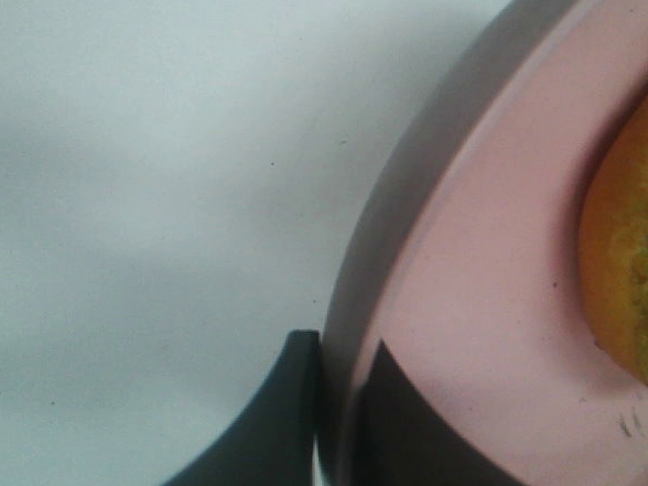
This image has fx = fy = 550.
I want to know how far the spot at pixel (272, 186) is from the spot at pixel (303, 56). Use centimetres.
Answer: about 5.1 cm
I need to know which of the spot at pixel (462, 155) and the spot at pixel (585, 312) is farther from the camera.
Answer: the spot at pixel (585, 312)
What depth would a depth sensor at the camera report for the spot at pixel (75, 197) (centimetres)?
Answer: about 19.0 cm
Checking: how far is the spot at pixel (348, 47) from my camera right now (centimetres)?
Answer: about 21.1 cm
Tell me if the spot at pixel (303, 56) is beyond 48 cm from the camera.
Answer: no
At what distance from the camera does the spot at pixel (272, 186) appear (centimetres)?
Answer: about 22.0 cm
